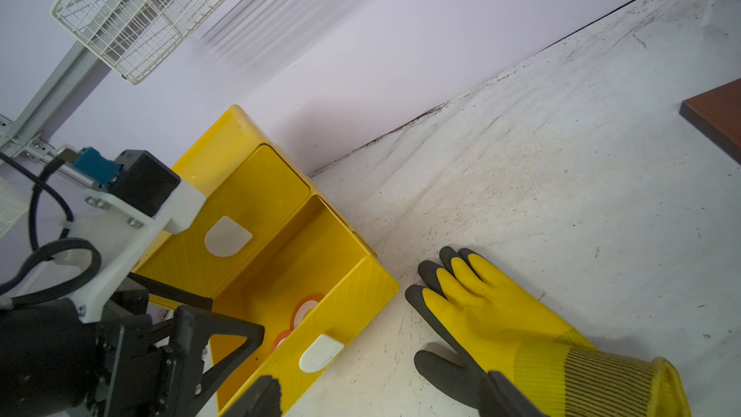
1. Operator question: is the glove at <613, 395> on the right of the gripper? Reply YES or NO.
YES.
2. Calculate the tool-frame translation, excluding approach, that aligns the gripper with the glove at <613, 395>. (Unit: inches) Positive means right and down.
6, 3
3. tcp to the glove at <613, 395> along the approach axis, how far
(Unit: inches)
2
